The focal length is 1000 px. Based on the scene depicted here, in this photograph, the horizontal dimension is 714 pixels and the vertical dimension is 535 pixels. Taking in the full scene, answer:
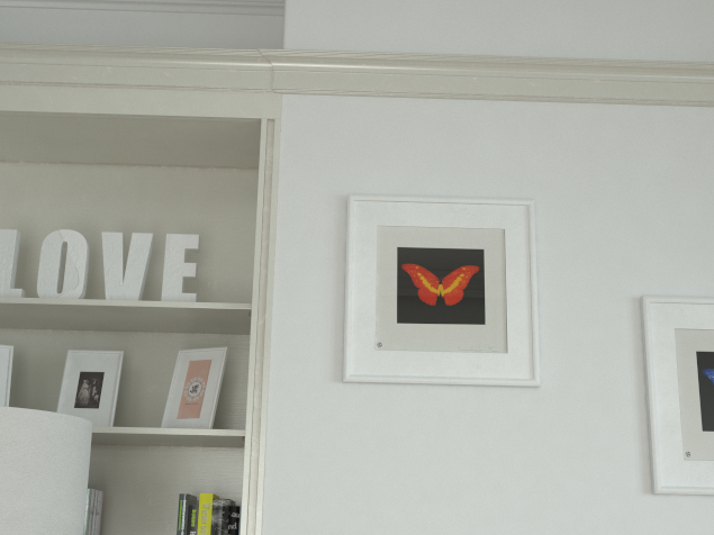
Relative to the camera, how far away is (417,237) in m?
2.60

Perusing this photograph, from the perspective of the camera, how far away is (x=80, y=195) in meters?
3.02

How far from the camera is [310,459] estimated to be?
2.46 meters

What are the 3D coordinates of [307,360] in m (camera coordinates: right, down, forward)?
(-0.12, 0.23, 2.52)

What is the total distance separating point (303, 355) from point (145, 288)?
67cm

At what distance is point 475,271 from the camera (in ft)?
8.46

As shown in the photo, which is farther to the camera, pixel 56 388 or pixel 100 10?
pixel 100 10

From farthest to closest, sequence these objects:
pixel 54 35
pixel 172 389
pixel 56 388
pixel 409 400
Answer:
pixel 54 35 > pixel 56 388 > pixel 172 389 > pixel 409 400

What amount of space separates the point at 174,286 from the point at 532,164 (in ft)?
3.34

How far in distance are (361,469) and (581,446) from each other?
55cm

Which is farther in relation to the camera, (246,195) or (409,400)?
(246,195)

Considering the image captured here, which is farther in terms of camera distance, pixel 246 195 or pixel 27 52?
pixel 246 195

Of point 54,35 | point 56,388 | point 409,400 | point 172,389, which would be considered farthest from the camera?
point 54,35

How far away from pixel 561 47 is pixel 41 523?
187 centimetres

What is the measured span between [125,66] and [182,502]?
1.17 m

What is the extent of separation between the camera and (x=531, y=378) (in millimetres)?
2511

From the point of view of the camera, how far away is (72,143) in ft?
9.49

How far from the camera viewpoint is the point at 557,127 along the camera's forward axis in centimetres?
271

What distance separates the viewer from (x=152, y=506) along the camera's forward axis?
2786mm

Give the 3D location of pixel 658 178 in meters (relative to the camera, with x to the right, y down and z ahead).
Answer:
(0.81, -0.24, 2.68)

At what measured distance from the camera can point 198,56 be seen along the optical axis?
2705mm

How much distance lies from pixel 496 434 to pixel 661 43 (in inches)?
47.2

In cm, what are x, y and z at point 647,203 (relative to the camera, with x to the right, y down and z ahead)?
(77, -17, 266)
